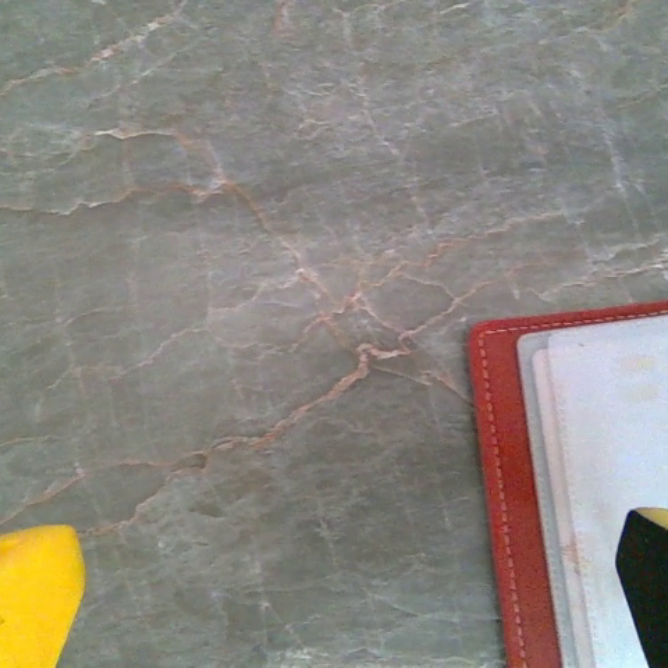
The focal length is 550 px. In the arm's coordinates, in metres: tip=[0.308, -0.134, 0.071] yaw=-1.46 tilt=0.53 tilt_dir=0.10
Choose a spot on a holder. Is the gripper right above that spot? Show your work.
Holder: pixel (639, 459)
Where the gripper would land: (350, 476)
Offset right in the image ~ 0.079 m
Offset up in the image ~ 0.004 m
Image right, in the arm's axes = (cos(yaw), sin(yaw)) = (cos(-1.46), sin(-1.46)) = (0.111, -0.994)
Image up, in the arm's axes = (-sin(yaw), cos(yaw)) = (0.994, 0.111)
Move = offset right * image right + offset up * image up = 0.079 * (0.111, -0.994) + 0.004 * (0.994, 0.111) = (0.013, -0.078) m
Goal = tip + move = (0.308, -0.134) + (0.013, -0.078) = (0.321, -0.212) m
Length of the move = sqrt(0.013**2 + (-0.078)**2) = 0.079 m
Lined up (within 0.02 m)? 0.079 >= 0.02, so no
